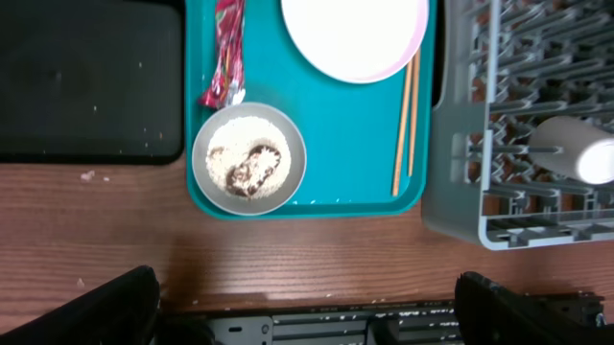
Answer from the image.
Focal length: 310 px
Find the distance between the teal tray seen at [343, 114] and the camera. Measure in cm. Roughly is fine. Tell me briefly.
The teal tray seen at [343, 114] appears at a camera distance of 40 cm.
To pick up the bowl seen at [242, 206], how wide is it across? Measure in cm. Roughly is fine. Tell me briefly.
The bowl seen at [242, 206] is approximately 12 cm in width.
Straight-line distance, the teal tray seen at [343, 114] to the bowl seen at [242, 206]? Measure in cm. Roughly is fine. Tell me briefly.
The teal tray seen at [343, 114] and the bowl seen at [242, 206] are 17 cm apart.
